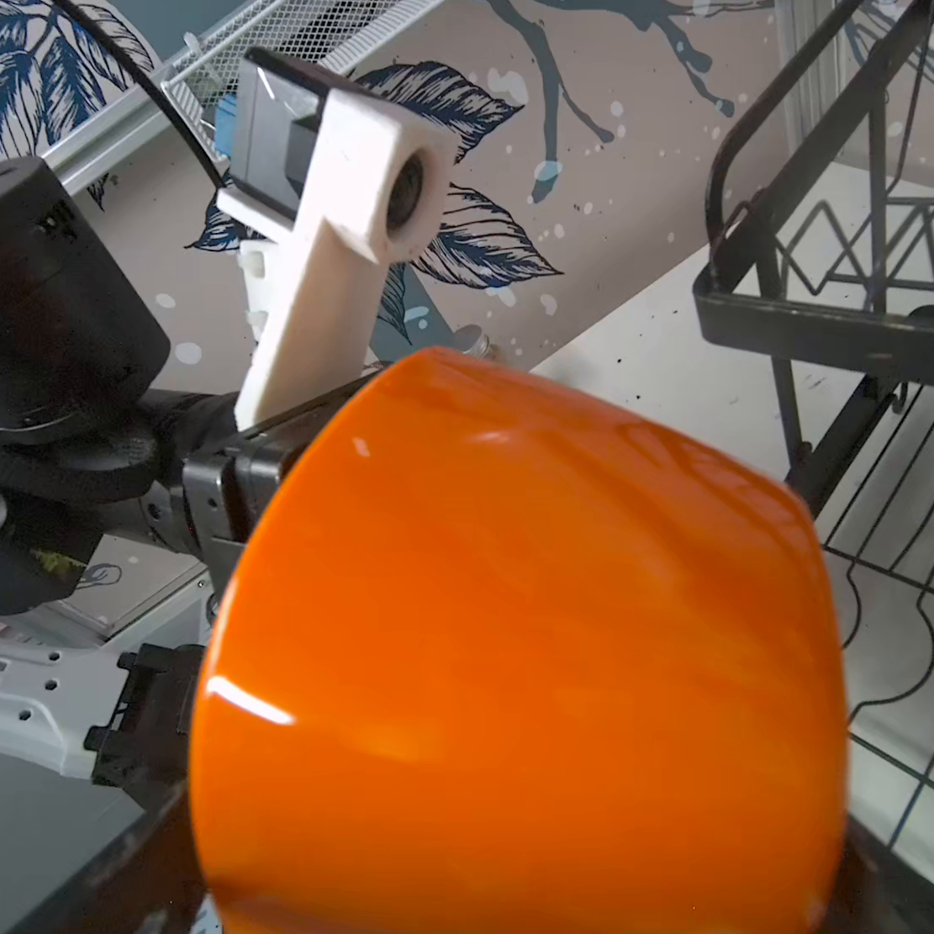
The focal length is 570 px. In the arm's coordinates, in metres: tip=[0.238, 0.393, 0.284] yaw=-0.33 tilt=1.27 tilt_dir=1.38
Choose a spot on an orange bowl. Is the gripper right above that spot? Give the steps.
Orange bowl: pixel (519, 724)
Spot straight below the gripper: (488, 806)
Gap right in the picture ≈ 0.019 m
Gap up in the picture ≈ -0.003 m
Picture right, in the arm's axes = (cos(yaw), sin(yaw)) = (cos(-0.33), sin(-0.33)) = (0.946, -0.324)
Picture up, in the arm's axes = (-sin(yaw), cos(yaw)) = (0.324, 0.946)
Move = gap right × picture right + gap up × picture up = 0.019 × (0.946, -0.324) + (-0.003) × (0.324, 0.946) = (0.017, -0.009) m
New position = tip + move = (0.238, 0.393) + (0.017, -0.009) = (0.255, 0.384) m
Length of the move = √(0.017² + (-0.009)²) = 0.019 m
Lined up (within 0.02 m)? 0.019 < 0.02, so yes
